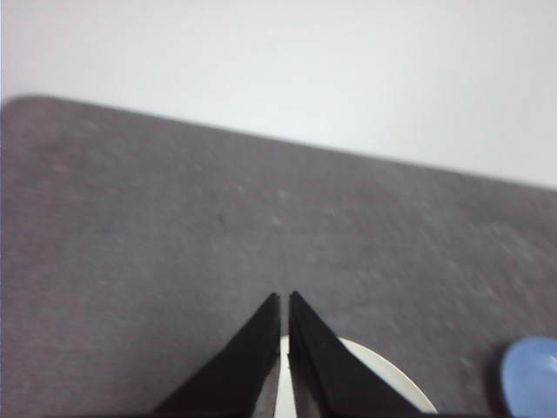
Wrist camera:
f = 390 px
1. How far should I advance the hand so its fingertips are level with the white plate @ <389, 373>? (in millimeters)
194 mm.
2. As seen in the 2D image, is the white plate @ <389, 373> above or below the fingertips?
Below.
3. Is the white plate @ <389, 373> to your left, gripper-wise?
Nope.
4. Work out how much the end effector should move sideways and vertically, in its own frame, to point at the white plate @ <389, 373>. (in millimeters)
98 mm right, 207 mm down.
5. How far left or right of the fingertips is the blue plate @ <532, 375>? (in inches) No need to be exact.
10 in right.
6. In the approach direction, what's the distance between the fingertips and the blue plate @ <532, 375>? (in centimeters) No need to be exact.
23 cm.
